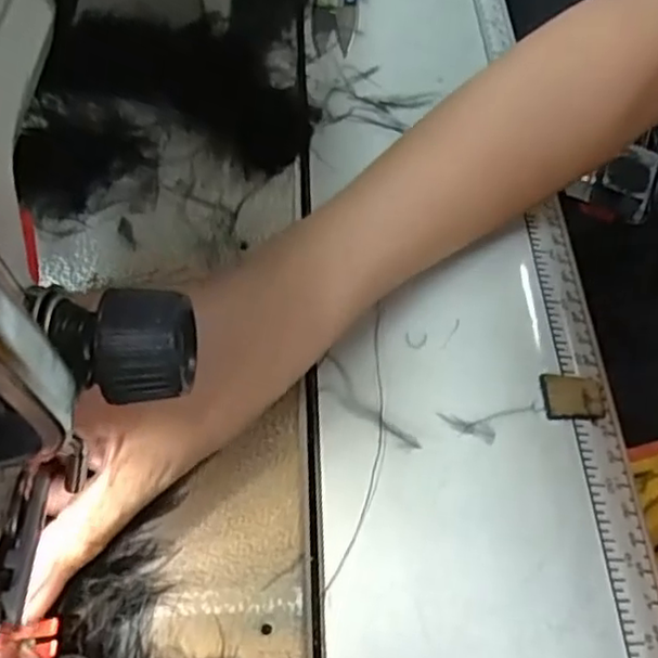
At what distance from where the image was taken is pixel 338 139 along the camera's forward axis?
0.327 metres

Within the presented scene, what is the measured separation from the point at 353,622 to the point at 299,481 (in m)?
0.049

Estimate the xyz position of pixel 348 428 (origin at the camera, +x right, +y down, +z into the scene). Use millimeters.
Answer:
(7, 36, 256)

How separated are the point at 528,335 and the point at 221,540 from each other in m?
0.136

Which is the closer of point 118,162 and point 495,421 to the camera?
point 495,421

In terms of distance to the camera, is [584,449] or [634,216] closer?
[584,449]

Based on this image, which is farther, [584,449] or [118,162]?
[118,162]

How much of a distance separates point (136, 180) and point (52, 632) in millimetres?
185

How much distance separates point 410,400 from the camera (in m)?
0.261

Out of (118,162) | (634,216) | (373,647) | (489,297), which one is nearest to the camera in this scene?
(373,647)

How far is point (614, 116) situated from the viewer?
26.9 centimetres

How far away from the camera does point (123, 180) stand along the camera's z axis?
31.8 cm

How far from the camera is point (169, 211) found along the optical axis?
310mm

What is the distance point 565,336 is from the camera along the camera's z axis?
0.912 feet

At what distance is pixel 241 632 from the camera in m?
0.226

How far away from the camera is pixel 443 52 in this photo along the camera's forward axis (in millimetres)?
355

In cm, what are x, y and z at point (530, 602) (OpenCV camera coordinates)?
(6.4, 8.7, 22.4)

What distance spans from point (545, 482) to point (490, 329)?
63 mm

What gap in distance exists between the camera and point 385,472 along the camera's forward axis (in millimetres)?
245

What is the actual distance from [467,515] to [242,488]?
78 millimetres

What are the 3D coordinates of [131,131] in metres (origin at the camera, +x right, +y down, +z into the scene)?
(-0.091, -0.091, 0.332)

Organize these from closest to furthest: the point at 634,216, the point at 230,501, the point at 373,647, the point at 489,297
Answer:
1. the point at 373,647
2. the point at 230,501
3. the point at 489,297
4. the point at 634,216
